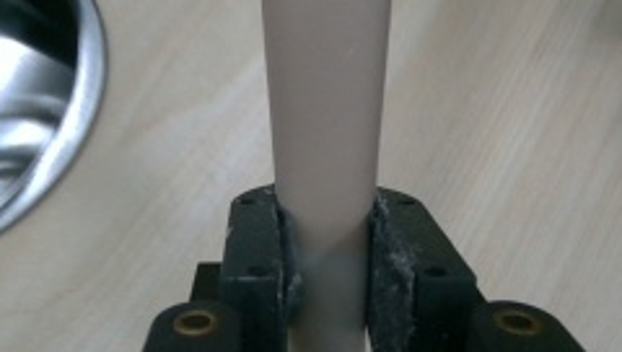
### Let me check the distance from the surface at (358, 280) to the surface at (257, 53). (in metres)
0.134 metres

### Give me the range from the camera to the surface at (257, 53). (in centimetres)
21.5 centimetres

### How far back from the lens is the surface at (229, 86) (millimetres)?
209 millimetres

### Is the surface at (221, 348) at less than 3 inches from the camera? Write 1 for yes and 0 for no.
1

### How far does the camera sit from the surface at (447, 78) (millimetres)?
217 millimetres

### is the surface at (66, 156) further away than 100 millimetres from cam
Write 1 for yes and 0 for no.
1

